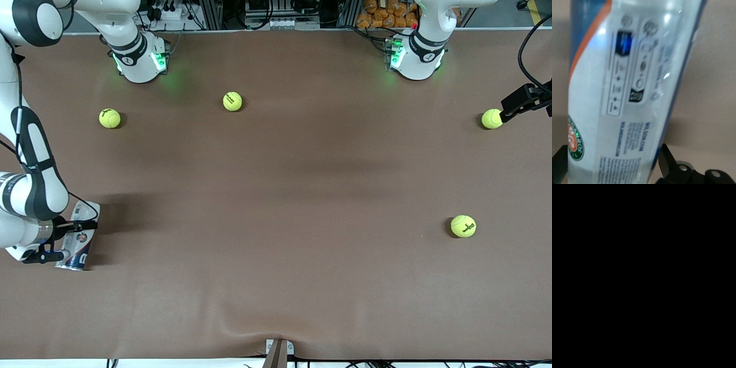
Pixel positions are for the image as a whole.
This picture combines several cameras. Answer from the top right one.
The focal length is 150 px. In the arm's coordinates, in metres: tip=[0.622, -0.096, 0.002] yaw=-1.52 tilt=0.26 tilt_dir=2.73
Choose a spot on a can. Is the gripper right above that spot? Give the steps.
Can: pixel (623, 96)
Where the gripper would land: (614, 146)
Gap right in the image ≈ 0.016 m
Gap up in the image ≈ 0.083 m
Image right, in the arm's axes = (cos(yaw), sin(yaw)) = (cos(-1.52), sin(-1.52)) = (0.051, -0.999)
Image up, in the arm's axes = (-sin(yaw), cos(yaw)) = (0.999, 0.051)
Move = gap right × image right + gap up × image up = 0.016 × (0.051, -0.999) + 0.083 × (0.999, 0.051) = (0.084, -0.012) m
New position = tip + move = (0.622, -0.096) + (0.084, -0.012) = (0.706, -0.108) m
Distance to move = √(0.084² + (-0.012)²) = 0.085 m
Lined up (within 0.02 m)? 0.085 ≥ 0.02, so no
